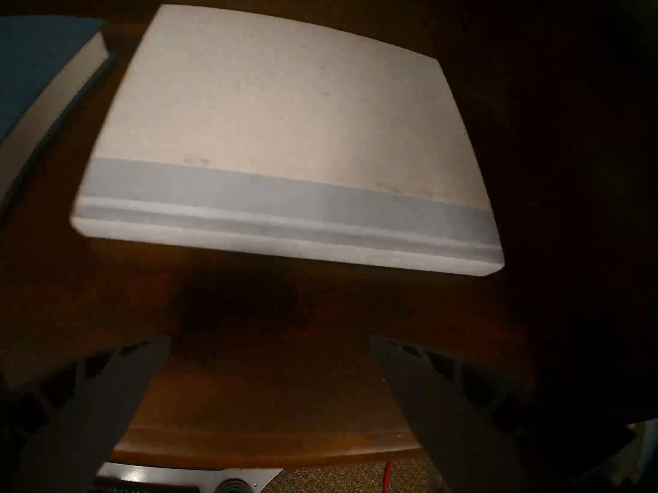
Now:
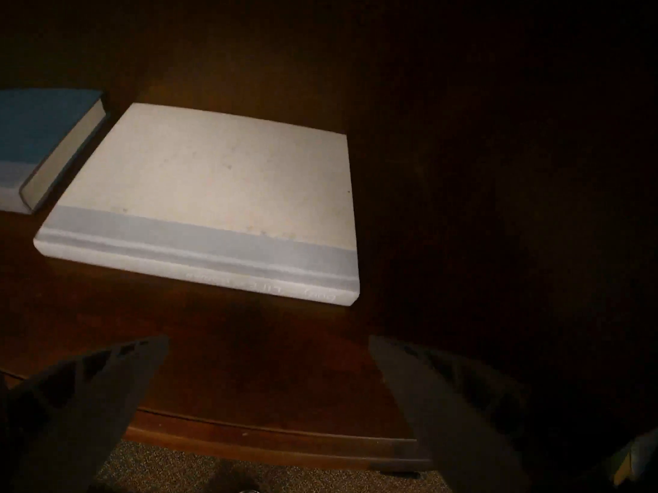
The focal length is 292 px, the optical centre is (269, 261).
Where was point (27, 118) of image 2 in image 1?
[20, 38]
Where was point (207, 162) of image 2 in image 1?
[293, 88]
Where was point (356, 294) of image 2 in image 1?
[500, 266]
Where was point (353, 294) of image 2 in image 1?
[497, 265]
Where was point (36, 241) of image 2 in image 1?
[75, 218]
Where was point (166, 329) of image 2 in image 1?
[288, 326]
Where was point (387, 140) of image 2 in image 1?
[478, 72]
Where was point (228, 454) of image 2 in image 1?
[375, 457]
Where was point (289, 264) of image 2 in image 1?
[429, 232]
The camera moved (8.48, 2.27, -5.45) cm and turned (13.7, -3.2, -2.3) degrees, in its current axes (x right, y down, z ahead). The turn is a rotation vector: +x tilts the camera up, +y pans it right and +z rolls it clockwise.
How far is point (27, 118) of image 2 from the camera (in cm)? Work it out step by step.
In image 1: (20, 38)
Lens distortion: too large to triangulate
Depth by eye ≈ 25.1 cm
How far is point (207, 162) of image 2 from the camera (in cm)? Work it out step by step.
In image 1: (293, 88)
Lens distortion: too large to triangulate
Depth by eye ≈ 25.7 cm
